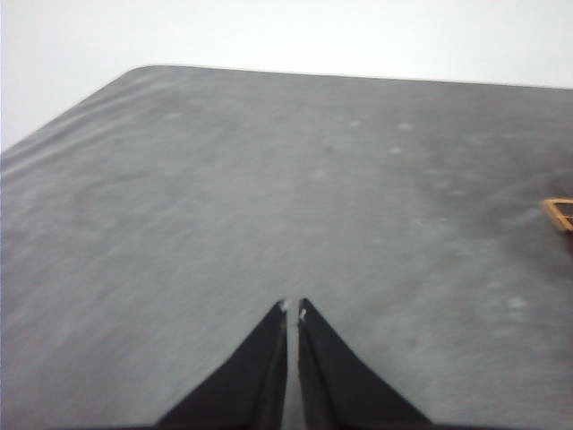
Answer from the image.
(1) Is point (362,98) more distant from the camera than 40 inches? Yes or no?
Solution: No.
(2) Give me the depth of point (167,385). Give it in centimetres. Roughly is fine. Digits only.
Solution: 23
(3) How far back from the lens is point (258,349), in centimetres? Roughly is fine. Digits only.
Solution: 9
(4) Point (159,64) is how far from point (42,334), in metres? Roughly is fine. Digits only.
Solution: 0.58
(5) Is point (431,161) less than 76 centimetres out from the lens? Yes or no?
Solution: Yes.
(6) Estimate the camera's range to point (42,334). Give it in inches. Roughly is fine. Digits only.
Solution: 10
